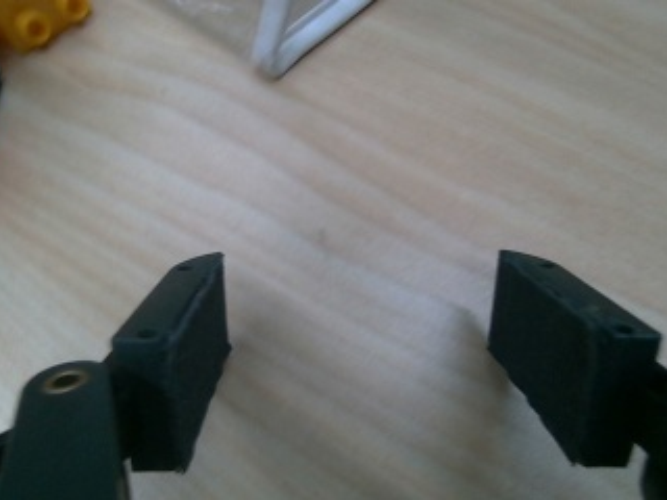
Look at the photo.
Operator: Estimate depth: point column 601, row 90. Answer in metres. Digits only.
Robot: 0.153
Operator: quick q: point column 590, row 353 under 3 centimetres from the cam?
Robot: no
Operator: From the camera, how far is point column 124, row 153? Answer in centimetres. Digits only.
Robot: 13.5
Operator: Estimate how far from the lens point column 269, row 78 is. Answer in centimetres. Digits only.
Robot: 15.3
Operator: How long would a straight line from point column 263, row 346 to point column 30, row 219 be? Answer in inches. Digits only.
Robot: 3.0
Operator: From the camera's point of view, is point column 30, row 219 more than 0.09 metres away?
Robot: yes
